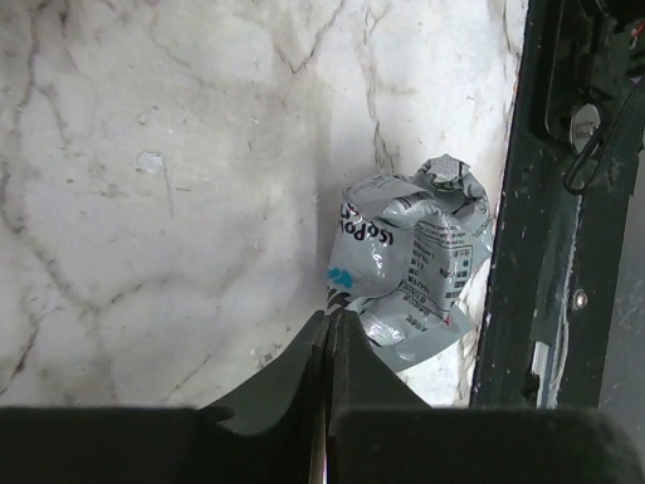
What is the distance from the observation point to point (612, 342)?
1.012 feet

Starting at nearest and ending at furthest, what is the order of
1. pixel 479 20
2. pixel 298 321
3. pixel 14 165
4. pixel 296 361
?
pixel 296 361 < pixel 14 165 < pixel 298 321 < pixel 479 20

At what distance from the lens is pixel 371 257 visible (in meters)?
0.151

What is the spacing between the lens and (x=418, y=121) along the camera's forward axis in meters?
0.205

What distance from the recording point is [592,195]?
27.8cm

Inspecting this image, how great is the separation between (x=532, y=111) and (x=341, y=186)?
0.125 metres

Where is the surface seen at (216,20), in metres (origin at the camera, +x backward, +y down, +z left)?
(-0.158, -0.069, 0.033)

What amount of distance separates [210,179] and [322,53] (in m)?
0.062

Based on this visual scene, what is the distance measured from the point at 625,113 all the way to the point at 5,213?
0.855 ft

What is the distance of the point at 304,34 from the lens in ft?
0.573

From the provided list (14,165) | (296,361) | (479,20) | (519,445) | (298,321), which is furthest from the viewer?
(479,20)

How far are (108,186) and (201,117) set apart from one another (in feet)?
0.115

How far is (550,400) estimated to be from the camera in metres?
0.272

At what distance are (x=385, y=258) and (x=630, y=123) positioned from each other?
0.238 metres

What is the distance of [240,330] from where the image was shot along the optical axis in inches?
6.71

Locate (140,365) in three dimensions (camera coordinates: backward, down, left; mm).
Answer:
(-153, 38, 56)

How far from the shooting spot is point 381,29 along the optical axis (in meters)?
0.192

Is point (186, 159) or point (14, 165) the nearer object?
point (14, 165)

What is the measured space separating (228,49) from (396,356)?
0.368ft

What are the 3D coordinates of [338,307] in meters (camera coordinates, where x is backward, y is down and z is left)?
(-0.160, 0.021, -0.005)

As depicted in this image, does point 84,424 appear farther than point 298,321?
No

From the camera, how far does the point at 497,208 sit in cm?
23.6

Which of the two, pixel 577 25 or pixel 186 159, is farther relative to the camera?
pixel 577 25
